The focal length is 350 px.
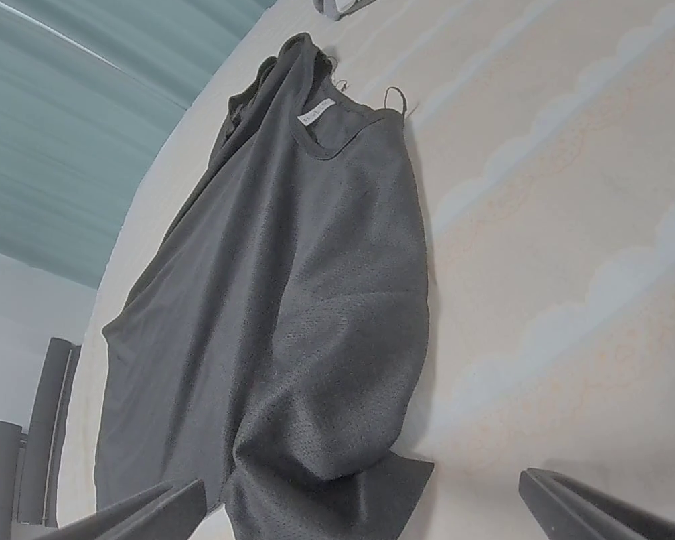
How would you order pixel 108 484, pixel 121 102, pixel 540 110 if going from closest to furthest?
pixel 540 110
pixel 108 484
pixel 121 102

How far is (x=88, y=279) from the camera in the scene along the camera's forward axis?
229.8cm

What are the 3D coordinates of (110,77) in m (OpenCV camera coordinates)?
(-1.083, -0.938, 1.390)

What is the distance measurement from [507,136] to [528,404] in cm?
11.9

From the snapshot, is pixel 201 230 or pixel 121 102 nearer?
pixel 201 230

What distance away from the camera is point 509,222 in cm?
13.1

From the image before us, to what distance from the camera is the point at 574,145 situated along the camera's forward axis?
121mm

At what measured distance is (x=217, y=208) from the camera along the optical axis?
38.5 cm

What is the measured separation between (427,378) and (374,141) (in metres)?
0.139

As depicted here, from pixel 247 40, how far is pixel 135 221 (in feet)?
2.141

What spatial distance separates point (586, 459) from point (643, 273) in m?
0.061

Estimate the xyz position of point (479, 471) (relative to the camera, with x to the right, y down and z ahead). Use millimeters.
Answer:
(48, 68, 100)

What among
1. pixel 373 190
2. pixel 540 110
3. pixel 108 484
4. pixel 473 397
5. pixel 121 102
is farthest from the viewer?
pixel 121 102

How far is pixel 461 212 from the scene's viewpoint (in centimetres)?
15.1

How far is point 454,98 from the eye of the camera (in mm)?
186

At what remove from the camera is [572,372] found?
0.303ft

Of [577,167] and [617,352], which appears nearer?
[617,352]

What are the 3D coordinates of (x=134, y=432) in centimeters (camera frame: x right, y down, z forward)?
(-23.3, 17.8, 33.4)

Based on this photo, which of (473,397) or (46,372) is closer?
(473,397)

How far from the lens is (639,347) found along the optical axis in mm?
80

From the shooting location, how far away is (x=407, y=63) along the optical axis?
0.778ft

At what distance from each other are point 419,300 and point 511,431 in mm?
61

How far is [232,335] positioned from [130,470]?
24.0 centimetres
